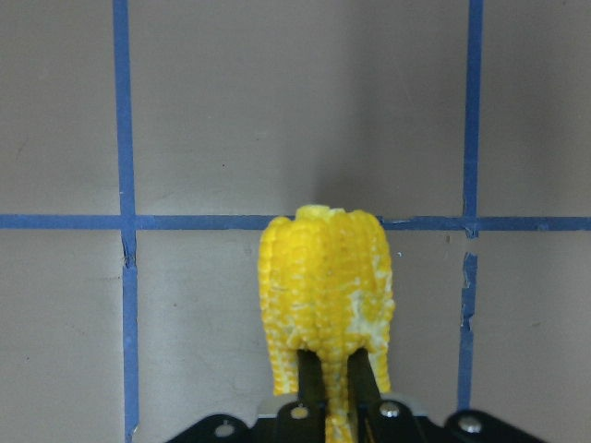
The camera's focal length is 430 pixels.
- the surface at (158, 388) / the surface at (248, 312) distance: 8.5 cm
- camera range to the surface at (248, 312): 30.4 cm
- est. distance the surface at (235, 327) to the surface at (80, 289): 11.1 cm
- estimated depth of the surface at (254, 222): 29.9 cm
- the surface at (158, 388) depth value: 30.6 cm
- estimated 3D distance, the surface at (107, 399) to the surface at (254, 222): 16.5 cm
